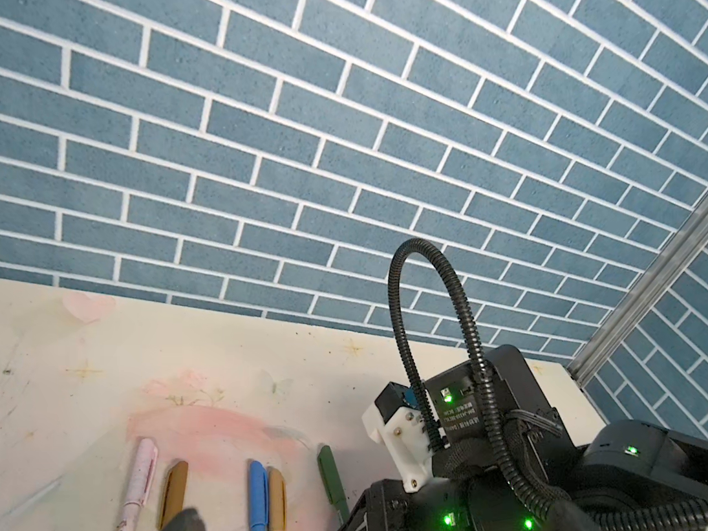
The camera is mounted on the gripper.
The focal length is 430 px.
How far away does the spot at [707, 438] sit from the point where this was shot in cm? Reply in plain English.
65.6 centimetres, roughly.
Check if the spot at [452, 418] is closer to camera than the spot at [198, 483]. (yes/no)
Yes.
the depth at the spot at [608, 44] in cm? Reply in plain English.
The spot at [608, 44] sits about 51.8 centimetres away.
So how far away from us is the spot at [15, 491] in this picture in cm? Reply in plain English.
35.1 centimetres or so.
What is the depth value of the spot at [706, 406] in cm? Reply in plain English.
66.6 centimetres or so.
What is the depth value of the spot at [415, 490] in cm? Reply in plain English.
Looks like 32.1 centimetres.
